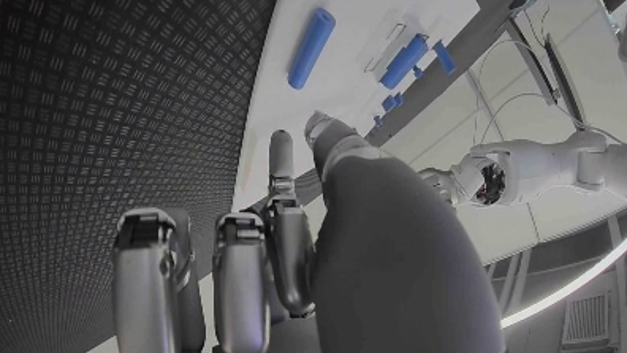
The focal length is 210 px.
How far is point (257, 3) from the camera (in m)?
0.09
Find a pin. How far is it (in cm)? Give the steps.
Pixel: (314, 48)
Opposite edges: (291, 85), (327, 12)
Apparent size = √((327 − 291)² + (85 − 12)²) = 81 px
Real size ≈ 4.6 cm
Depth = focal length × real size ÷ apparent size = 210 × 4.6 ÷ 81 = 11.9 cm
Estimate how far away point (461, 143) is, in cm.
175.0
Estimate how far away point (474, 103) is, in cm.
152.2
